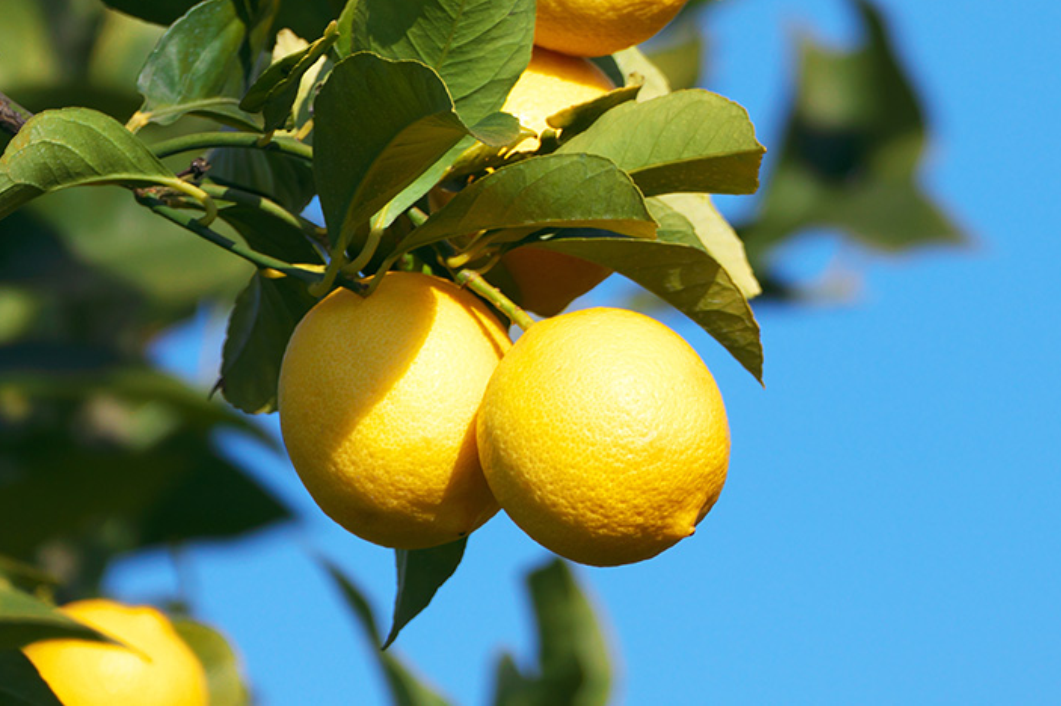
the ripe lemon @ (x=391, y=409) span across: 70 mm
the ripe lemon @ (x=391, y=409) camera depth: 531 mm
